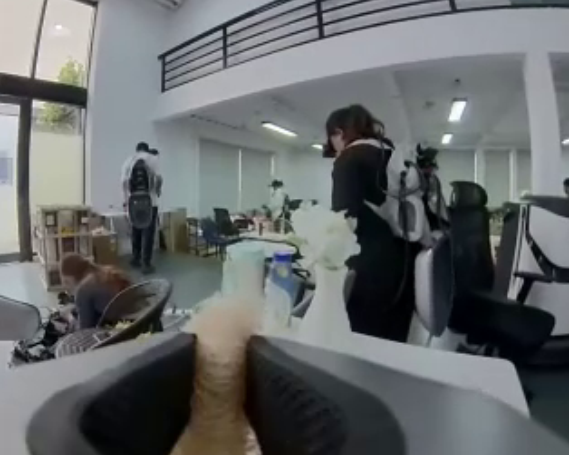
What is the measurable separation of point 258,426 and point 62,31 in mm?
5171

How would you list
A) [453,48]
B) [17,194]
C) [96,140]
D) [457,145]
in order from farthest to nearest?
[457,145], [96,140], [17,194], [453,48]

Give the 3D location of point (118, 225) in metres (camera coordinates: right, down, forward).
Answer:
(-2.277, 0.010, 3.329)

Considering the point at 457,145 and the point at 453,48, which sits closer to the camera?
the point at 453,48

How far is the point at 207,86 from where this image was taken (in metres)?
3.583

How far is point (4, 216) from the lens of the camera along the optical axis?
8.124 feet

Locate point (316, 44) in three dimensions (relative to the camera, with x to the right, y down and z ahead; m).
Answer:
(0.452, -2.119, 2.842)

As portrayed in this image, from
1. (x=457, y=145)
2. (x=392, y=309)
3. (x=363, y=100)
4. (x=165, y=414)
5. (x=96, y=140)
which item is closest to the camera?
(x=165, y=414)

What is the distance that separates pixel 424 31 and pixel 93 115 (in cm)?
438.2

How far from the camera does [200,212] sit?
16.883 ft

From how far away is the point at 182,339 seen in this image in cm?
9.5

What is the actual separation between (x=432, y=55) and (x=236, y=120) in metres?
3.676

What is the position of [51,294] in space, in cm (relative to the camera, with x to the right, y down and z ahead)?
(-230.7, 75.4, 212.4)

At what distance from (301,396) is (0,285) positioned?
3636 mm

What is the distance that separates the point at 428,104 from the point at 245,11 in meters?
2.991

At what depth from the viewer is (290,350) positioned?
0.313 feet

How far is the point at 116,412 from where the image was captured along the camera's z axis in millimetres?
61

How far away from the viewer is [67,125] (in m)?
3.087

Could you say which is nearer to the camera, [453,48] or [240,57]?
[453,48]

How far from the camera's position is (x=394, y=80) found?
3.101 metres

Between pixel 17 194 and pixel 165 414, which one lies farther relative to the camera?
pixel 17 194

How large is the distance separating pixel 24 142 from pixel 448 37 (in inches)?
208.36

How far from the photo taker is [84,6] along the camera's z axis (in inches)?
111.07
